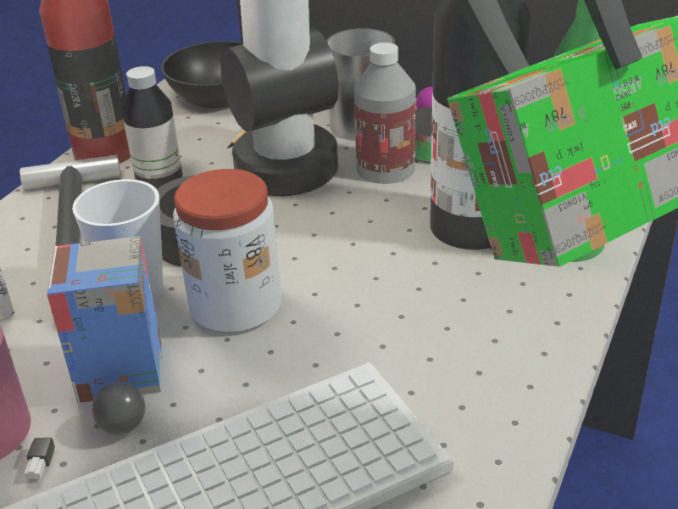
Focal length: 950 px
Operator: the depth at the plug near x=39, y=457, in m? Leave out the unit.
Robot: 0.746
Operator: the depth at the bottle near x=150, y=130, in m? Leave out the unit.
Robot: 1.043
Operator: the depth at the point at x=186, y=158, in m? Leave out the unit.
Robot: 1.143
